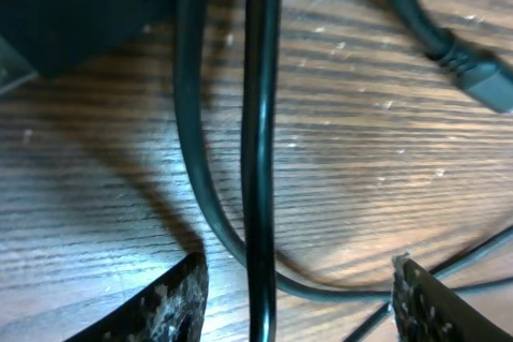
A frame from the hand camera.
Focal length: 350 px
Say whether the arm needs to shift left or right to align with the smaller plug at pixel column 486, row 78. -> Right
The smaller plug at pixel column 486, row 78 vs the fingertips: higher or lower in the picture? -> Higher
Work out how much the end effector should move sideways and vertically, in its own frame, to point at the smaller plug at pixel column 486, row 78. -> 44 mm right, then 51 mm up
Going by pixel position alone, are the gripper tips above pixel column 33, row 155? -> No
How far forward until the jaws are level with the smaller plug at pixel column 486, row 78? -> About 11 mm
